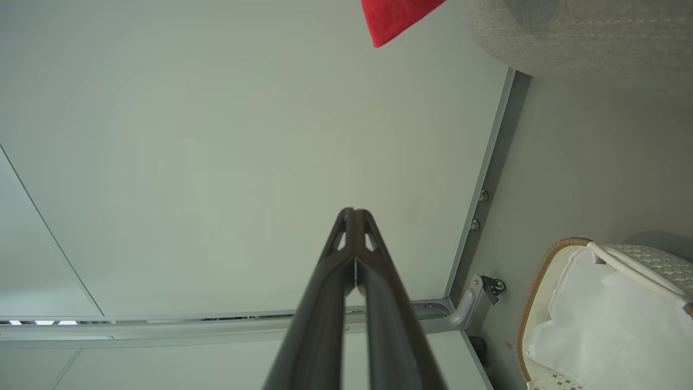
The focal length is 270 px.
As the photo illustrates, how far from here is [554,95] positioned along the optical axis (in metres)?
0.554

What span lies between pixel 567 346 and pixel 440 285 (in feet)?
1.560

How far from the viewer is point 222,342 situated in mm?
763

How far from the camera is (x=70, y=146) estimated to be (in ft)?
1.884

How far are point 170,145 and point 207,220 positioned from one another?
0.210 metres

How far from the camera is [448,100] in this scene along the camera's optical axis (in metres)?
0.610

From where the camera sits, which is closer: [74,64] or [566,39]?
[566,39]

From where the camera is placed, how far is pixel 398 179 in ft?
2.287

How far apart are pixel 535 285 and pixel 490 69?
0.455 metres

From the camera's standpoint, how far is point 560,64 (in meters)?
0.216

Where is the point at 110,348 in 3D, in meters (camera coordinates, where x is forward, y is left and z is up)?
(0.728, 0.679, -0.445)

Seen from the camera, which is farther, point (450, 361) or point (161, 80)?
point (450, 361)

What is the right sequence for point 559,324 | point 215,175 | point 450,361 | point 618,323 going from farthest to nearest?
point 450,361, point 215,175, point 559,324, point 618,323

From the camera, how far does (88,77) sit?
51.8 cm

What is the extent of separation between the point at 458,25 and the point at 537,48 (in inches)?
15.54

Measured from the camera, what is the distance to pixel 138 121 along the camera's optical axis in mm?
566

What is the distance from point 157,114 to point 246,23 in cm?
27.4

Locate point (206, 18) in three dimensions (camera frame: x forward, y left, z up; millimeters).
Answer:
(499, 271, 340)

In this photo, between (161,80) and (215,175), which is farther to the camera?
(215,175)

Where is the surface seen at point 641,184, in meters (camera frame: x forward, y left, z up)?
(0.394, -0.464, 0.015)

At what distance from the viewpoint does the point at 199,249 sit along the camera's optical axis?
741mm

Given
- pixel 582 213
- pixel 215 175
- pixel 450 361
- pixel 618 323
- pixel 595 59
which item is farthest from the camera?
pixel 450 361

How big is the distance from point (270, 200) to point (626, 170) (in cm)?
71.4
